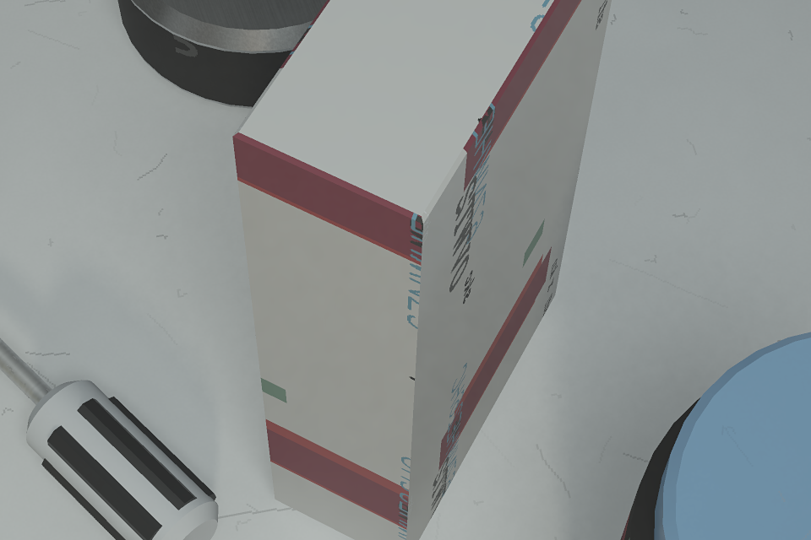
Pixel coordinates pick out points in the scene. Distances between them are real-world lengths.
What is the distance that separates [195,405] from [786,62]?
7.79 inches

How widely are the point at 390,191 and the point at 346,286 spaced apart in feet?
0.12

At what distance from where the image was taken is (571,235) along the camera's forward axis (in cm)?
48.6

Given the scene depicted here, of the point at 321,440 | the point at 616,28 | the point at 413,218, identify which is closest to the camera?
the point at 413,218

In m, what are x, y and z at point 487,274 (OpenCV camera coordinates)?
(0.017, 0.001, 0.370)

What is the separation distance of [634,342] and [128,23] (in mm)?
166

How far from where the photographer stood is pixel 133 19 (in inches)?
19.41

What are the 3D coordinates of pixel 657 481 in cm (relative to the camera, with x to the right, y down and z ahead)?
(4.8, 4.0, 33.7)

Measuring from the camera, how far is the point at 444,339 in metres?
0.36

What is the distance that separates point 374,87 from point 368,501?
136 millimetres

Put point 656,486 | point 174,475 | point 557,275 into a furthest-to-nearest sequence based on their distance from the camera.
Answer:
point 557,275 → point 174,475 → point 656,486

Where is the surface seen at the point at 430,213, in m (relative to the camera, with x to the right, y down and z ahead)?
(0.004, -0.009, 0.298)

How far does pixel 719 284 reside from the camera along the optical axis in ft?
1.57

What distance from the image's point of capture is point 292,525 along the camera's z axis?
17.45 inches

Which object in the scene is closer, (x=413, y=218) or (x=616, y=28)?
(x=413, y=218)

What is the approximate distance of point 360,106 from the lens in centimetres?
30.7

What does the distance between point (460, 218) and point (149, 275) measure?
0.571ft

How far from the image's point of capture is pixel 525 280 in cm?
41.9

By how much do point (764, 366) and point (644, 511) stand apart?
0.04 m

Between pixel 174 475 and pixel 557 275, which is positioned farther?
pixel 557 275

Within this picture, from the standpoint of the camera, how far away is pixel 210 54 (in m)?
0.48

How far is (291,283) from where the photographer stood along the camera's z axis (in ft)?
1.11

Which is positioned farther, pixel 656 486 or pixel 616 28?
pixel 616 28
